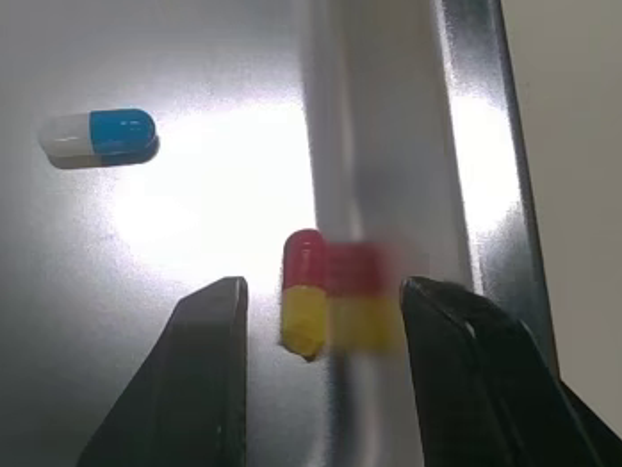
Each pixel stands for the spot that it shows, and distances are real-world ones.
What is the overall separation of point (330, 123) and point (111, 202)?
0.04 m

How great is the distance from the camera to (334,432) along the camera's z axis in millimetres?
117

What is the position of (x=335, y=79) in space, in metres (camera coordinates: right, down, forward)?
(0.005, -0.029, 0.132)

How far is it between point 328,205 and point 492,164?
32mm

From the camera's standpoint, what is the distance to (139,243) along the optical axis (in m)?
0.12

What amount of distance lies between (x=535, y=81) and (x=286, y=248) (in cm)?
6.0

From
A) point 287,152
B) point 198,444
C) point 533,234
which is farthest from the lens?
point 287,152

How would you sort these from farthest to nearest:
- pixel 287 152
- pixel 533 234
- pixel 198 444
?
pixel 287 152 > pixel 533 234 > pixel 198 444

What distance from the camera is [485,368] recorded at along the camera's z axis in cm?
7.4

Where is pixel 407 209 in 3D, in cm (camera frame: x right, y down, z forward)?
(1.5, -0.4, 11.4)

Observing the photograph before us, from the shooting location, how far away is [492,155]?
107mm

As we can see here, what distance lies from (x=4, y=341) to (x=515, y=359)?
0.09 m

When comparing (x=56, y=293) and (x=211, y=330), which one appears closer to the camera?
(x=211, y=330)

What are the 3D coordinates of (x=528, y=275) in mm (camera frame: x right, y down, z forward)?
(31, 6, 103)

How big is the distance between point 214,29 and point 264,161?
2.9 cm

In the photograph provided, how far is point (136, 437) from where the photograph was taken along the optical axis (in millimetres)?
67

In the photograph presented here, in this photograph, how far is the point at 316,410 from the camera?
0.387ft

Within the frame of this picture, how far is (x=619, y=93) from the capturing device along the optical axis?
0.14 metres

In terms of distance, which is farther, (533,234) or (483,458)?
(533,234)

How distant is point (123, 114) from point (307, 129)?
3.4cm

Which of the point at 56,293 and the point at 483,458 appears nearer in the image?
the point at 483,458

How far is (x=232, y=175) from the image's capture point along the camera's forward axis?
12.7 centimetres

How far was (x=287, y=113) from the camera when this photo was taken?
0.431 ft
